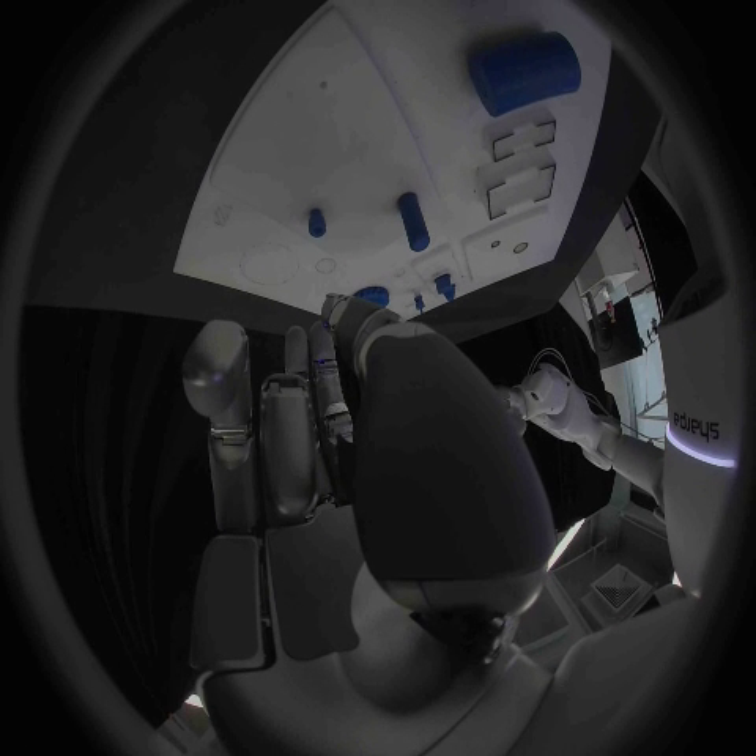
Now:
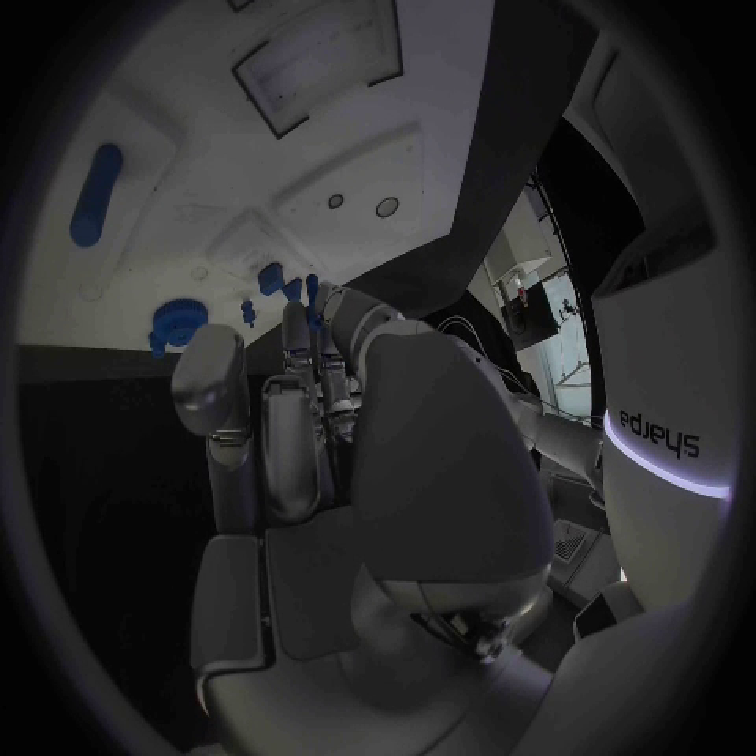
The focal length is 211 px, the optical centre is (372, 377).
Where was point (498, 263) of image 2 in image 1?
[588, 277]
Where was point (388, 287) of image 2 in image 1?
[498, 297]
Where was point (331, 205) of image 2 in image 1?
[492, 246]
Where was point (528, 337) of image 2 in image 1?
[613, 355]
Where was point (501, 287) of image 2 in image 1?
[589, 299]
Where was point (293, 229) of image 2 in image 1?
[467, 256]
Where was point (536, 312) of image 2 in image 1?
[622, 329]
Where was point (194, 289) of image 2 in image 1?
[390, 281]
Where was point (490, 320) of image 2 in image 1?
[578, 334]
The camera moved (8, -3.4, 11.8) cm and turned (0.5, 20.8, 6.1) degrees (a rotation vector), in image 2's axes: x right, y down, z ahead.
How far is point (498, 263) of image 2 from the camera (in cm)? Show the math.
In image 1: (588, 277)
Lens distortion: too large to triangulate
Estimated depth: about 128.7 cm
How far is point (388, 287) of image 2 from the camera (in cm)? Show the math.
In image 1: (498, 297)
Lens distortion: too large to triangulate
Estimated depth: about 35.5 cm
